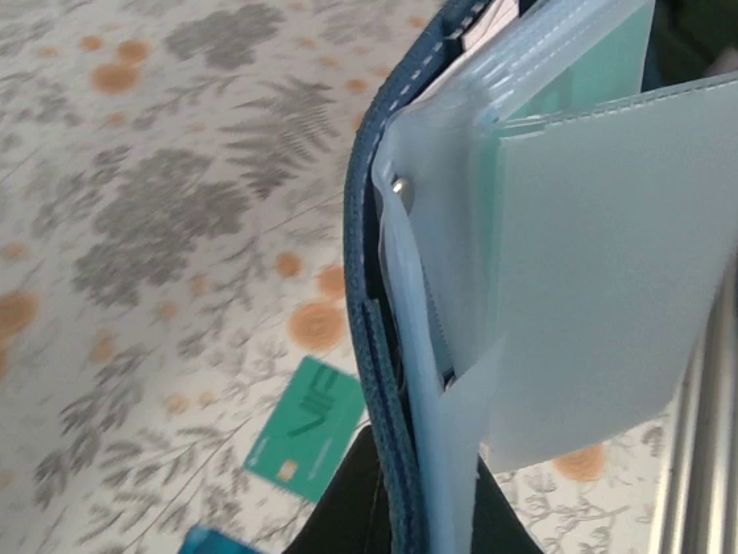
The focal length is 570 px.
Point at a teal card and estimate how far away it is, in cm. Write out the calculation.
Position in the image: (298, 450)
Opposite edges: (280, 486), (338, 370)
Size in the image = sqrt((338 - 280)^2 + (486 - 370)^2) = 130 px
Real size ≈ 8.4 cm
Distance from the camera = focal length * real size / size in the image = 570 * 8.4 / 130 = 36.8 cm
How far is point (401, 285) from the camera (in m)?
0.074
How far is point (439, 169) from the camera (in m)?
0.084
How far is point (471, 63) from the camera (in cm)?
8.5
